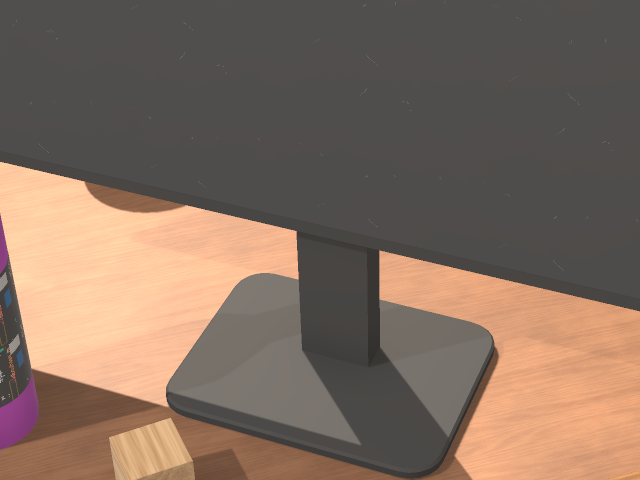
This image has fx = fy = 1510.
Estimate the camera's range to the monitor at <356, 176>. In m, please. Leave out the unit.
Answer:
1.032
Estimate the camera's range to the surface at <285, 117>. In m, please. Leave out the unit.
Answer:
1.025
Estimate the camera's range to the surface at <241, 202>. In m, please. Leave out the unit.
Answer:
1.088
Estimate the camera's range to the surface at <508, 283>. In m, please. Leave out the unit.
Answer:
1.242
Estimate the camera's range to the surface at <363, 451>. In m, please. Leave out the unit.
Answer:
1.085
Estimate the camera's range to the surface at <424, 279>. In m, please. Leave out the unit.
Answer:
1.249
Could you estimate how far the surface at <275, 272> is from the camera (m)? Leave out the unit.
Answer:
1.261
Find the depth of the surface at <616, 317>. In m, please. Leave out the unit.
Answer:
1.205
